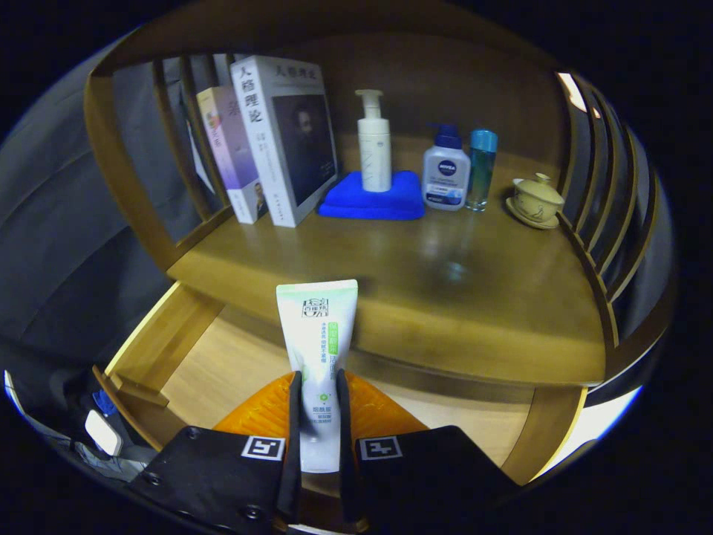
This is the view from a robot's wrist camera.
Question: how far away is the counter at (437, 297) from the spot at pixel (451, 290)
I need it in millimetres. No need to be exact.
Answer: 18 mm

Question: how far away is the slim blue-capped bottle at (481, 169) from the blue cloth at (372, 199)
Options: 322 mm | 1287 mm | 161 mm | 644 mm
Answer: 161 mm

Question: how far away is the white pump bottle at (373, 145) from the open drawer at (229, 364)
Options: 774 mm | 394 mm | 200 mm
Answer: 394 mm

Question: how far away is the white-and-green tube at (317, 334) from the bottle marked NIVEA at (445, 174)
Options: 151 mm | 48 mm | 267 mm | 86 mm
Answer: 267 mm

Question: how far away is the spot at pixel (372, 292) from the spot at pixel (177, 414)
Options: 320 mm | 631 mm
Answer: 320 mm

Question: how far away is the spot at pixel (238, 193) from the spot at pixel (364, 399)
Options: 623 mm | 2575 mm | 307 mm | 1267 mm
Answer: 307 mm

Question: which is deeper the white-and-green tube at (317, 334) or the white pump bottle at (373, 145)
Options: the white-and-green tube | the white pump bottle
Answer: the white pump bottle

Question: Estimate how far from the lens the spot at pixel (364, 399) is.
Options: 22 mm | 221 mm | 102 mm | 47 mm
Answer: 102 mm

